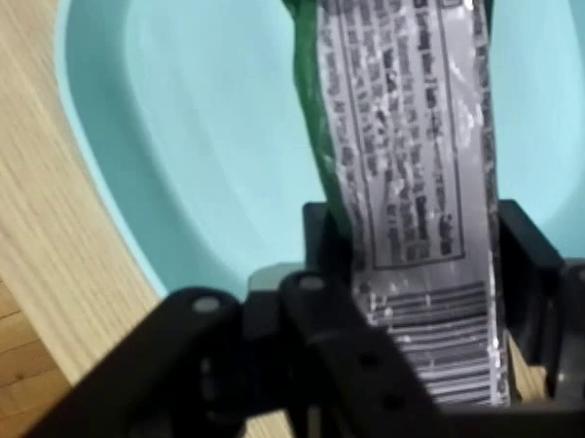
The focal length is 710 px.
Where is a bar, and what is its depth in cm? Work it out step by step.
Position in the image: (408, 112)
Endpoints: (312, 150), (494, 141)
Size in pixels = √((494 - 312)² + (150 - 141)²) = 182 px
Actual size ≈ 3.5 cm
Depth = focal length · actual size / size in pixels = 710 · 3.5 / 182 = 13.7 cm
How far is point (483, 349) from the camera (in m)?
0.152
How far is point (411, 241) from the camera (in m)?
0.146
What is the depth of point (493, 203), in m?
0.142
